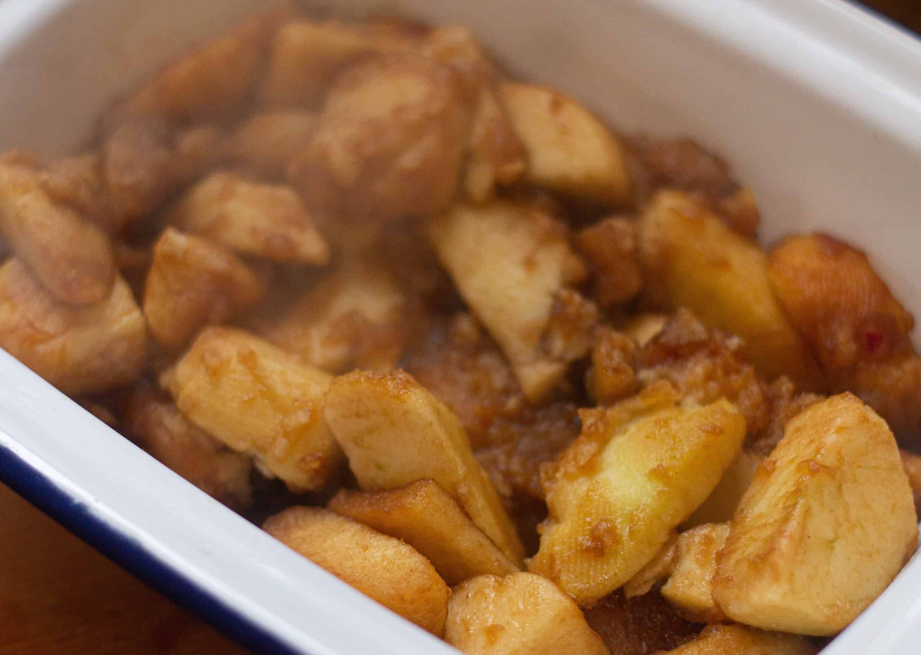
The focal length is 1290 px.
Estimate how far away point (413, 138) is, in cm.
29.4
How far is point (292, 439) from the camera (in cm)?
26.3
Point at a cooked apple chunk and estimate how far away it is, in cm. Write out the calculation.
Pixel: (820, 524)
Opposite edges: (766, 627), (875, 414)
Apparent size = sqrt((875 - 766)**2 + (627 - 414)**2) = 239 px
Physical size ~ 4.4 cm
Distance from the camera = focal length * physical size / apparent size = 1290 * 4.4 / 239 = 23.7 cm
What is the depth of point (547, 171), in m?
0.304
